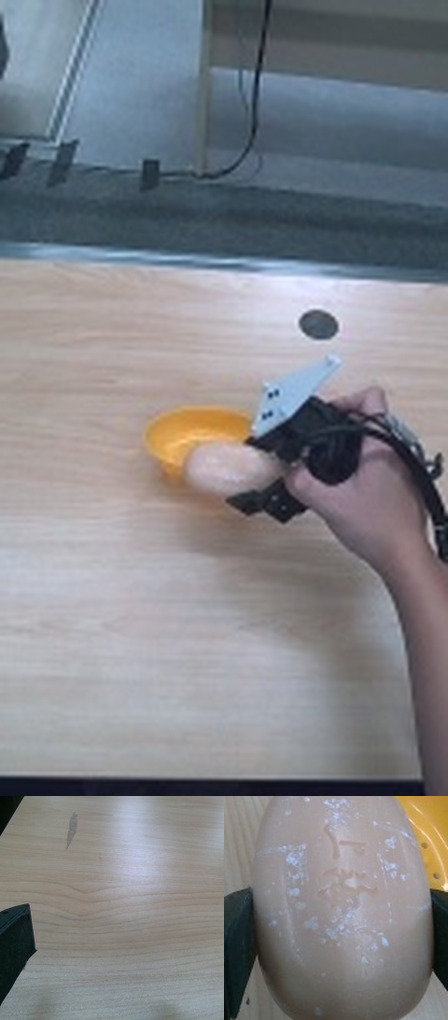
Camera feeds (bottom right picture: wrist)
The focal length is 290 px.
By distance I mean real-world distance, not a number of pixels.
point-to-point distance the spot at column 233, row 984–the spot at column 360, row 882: 1.6 inches.
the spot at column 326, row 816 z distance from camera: 3.2 inches.
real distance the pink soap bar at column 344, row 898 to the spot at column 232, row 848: 5.6 inches.
